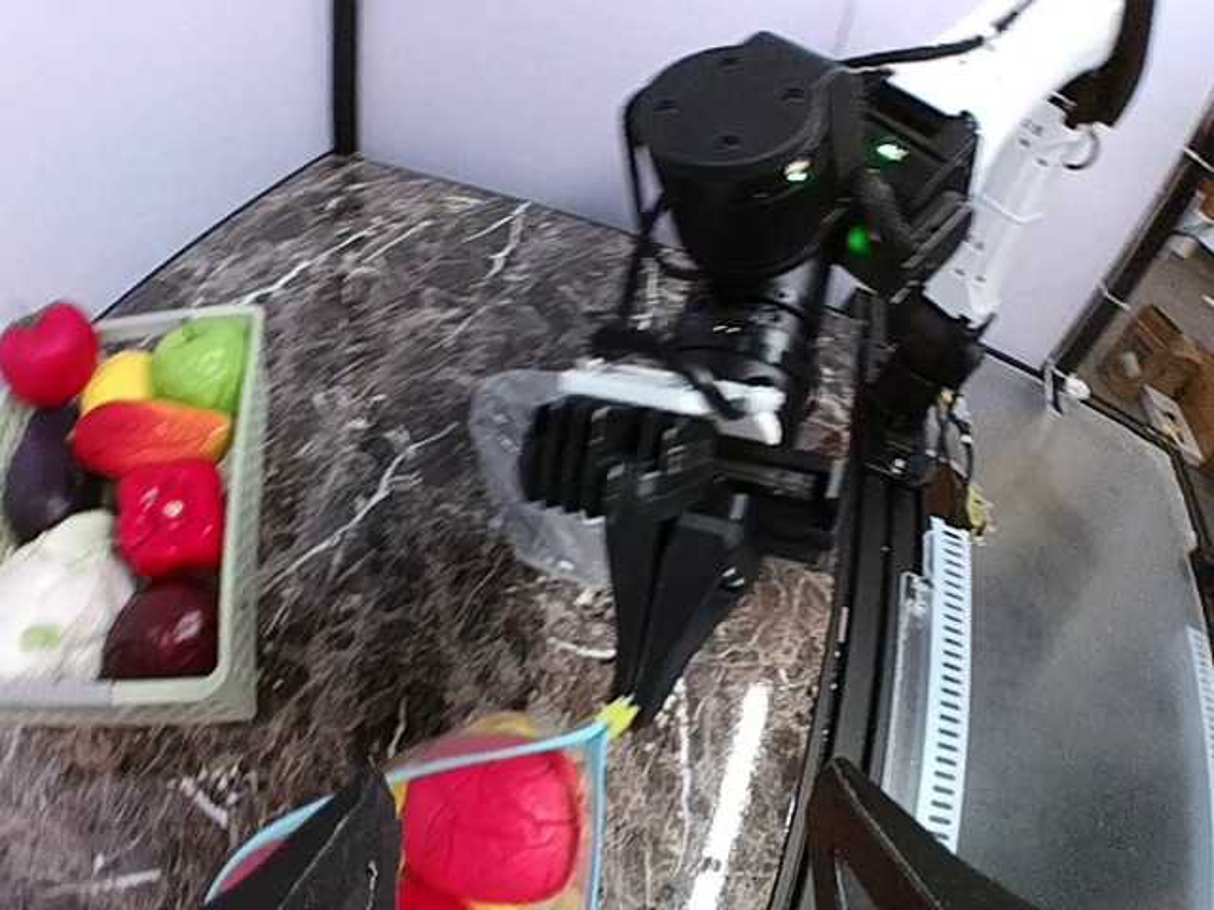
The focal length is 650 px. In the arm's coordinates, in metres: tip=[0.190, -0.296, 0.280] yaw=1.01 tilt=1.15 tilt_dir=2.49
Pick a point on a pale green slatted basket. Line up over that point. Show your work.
Pale green slatted basket: pixel (137, 700)
Where the gripper would land: (537, 866)
Error right in the image ≈ -0.188 m
Error up in the image ≈ 0.053 m
Image right, in the arm's axes = (cos(yaw), sin(yaw)) = (cos(1.01), sin(1.01)) = (0.532, 0.847)
Image up, in the arm's axes = (-sin(yaw), cos(yaw)) = (-0.847, 0.532)
Move = error right × image right + error up × image up = -0.188 × (0.532, 0.847) + 0.053 × (-0.847, 0.532) = (-0.145, -0.131) m
New position = tip + move = (0.190, -0.296) + (-0.145, -0.131) = (0.045, -0.427) m
Distance to move = √((-0.145)² + (-0.131)²) = 0.195 m
Lined up to begin with (within 0.02 m)? 0.195 ≥ 0.02, so no
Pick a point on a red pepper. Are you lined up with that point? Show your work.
Red pepper: pixel (171, 503)
Where the gripper would land: (537, 866)
Error right in the image ≈ -0.207 m
Error up in the image ≈ 0.166 m
Image right, in the arm's axes = (cos(yaw), sin(yaw)) = (cos(1.01), sin(1.01)) = (0.532, 0.847)
Image up, in the arm's axes = (-sin(yaw), cos(yaw)) = (-0.847, 0.532)
Move = error right × image right + error up × image up = -0.207 × (0.532, 0.847) + 0.166 × (-0.847, 0.532) = (-0.251, -0.087) m
New position = tip + move = (0.190, -0.296) + (-0.251, -0.087) = (-0.061, -0.383) m
Distance to move = √((-0.251)² + (-0.087)²) = 0.266 m
Lined up (within 0.02 m)? 0.266 ≥ 0.02, so no
